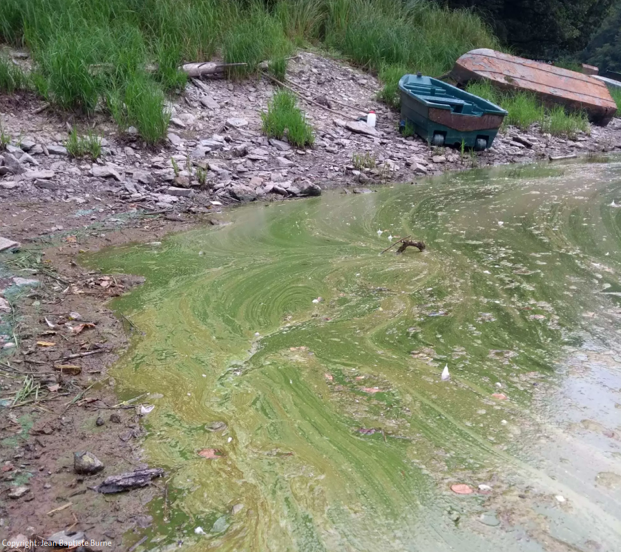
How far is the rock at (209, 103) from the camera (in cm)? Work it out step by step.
Edges: (202, 95), (217, 109)
Physical span ≈ 20.6 cm
Span in pixels = √((217 - 202)² + (109 - 95)²) = 21 px
Focal length ≈ 540 px
Depth = focal length × physical span / span in pixels = 540 × 20.6 / 21 = 529.7 cm
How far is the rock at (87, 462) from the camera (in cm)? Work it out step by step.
Edges: (73, 465), (103, 465)
Physical span ≈ 7.6 cm
Span in pixels = 103 - 73 = 30 px
Depth = focal length × physical span / span in pixels = 540 × 7.6 / 30 = 136.8 cm
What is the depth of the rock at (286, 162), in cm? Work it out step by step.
Edges: (275, 159), (295, 164)
Physical span ≈ 18.3 cm
Span in pixels = √((295 - 275)² + (164 - 159)²) = 21 px
Depth = focal length × physical span / span in pixels = 540 × 18.3 / 21 = 470.6 cm
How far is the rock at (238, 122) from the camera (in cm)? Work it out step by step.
Edges: (225, 122), (248, 123)
Physical span ≈ 22.8 cm
Span in pixels = √((248 - 225)² + (123 - 122)²) = 23 px
Depth = focal length × physical span / span in pixels = 540 × 22.8 / 23 = 535.3 cm
